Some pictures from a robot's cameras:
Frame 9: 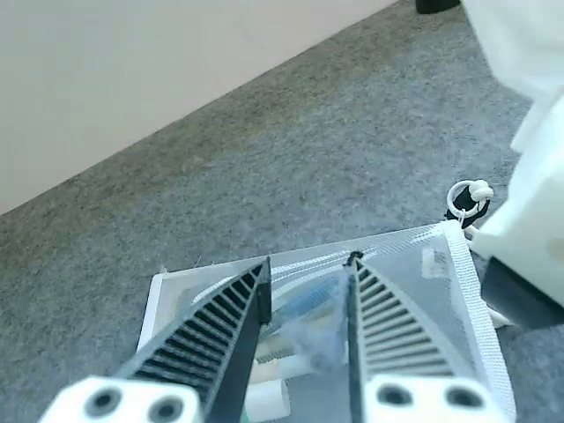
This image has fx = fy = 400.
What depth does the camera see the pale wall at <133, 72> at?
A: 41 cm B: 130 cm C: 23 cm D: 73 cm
A
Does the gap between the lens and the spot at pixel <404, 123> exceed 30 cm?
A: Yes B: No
A
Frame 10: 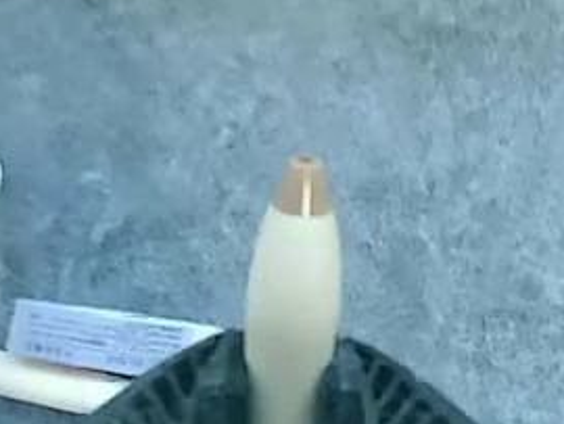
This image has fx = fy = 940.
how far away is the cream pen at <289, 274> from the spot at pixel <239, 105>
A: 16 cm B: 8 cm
A
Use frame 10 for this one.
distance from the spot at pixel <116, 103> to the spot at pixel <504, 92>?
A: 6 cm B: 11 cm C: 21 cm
B
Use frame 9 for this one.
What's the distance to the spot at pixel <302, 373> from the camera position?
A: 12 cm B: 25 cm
B
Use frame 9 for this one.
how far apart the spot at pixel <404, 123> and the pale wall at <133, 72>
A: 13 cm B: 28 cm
B
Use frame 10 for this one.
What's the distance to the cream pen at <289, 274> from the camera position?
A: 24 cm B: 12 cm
B
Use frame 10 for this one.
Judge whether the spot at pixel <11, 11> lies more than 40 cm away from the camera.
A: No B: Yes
A
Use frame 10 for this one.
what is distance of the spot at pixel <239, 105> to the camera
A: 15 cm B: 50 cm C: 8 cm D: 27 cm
D
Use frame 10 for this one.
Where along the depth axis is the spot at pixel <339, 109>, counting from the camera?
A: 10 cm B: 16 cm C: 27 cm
C
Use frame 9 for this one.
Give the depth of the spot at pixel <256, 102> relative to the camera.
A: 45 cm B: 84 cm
A
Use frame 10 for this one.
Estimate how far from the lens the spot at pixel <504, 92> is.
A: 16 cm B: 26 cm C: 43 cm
B
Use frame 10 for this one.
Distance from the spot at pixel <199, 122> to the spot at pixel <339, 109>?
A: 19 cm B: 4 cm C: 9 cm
B
